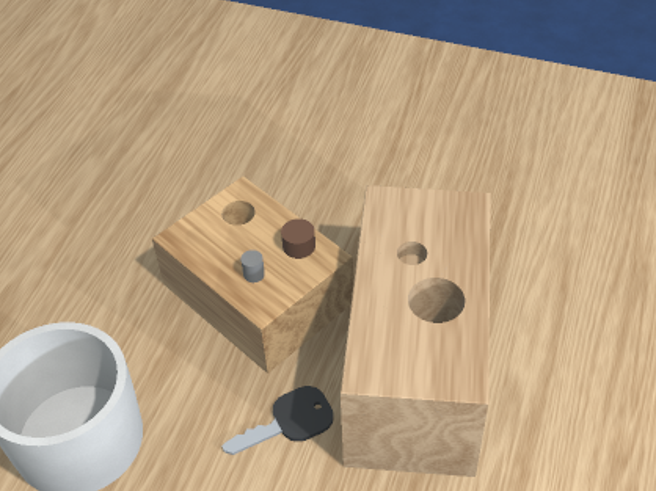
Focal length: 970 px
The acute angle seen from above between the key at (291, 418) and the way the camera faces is 66°.
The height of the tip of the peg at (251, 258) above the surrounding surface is 0.012 meters.
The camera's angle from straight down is 41°.
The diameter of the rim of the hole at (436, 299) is 0.026 meters.
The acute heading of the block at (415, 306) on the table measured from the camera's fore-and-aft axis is 9°.
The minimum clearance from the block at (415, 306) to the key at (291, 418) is 0.008 meters.
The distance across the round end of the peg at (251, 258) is 0.011 meters.
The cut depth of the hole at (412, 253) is 0.010 meters.
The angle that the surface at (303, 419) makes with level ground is 0°.
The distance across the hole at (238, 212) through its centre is 0.017 meters.
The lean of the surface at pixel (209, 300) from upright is 0°.
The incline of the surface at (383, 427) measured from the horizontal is 90°.
